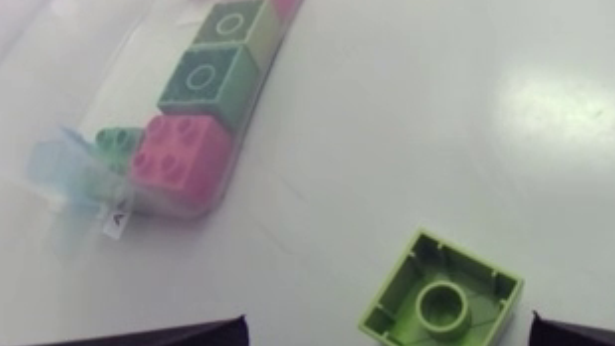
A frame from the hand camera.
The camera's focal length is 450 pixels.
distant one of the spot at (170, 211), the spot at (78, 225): the spot at (78, 225)
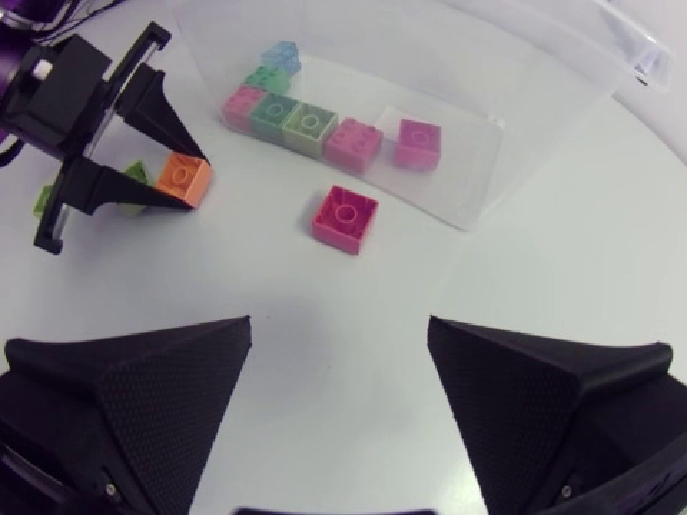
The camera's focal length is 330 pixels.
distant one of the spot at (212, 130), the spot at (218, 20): the spot at (212, 130)
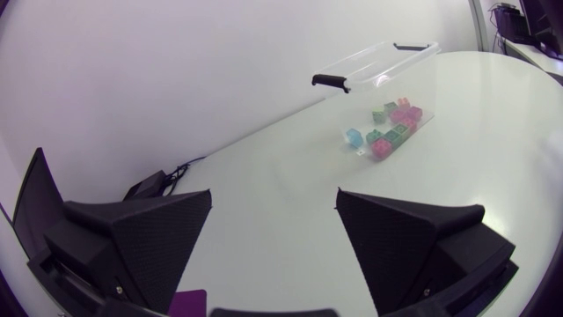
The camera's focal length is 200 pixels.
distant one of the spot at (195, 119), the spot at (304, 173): the spot at (195, 119)
